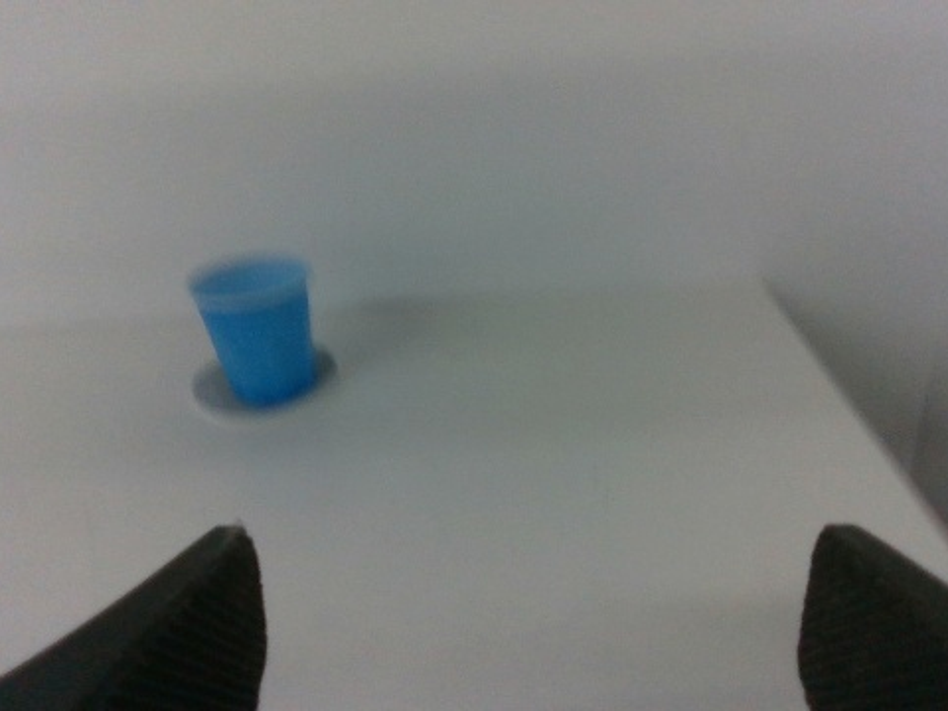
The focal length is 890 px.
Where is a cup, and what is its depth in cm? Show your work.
Pixel: (255, 328)
Edge pixels: (245, 259), (267, 407)
Apparent size = √((267 - 245)² + (407 - 259)²) = 150 px
True size ≈ 9.3 cm
Distance = focal length · true size / apparent size = 890 · 9.3 / 150 = 55.2 cm
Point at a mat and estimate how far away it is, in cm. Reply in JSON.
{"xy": [216, 388], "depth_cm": 57.3}
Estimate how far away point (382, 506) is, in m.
0.45
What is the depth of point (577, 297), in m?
0.66
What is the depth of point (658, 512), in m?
0.43
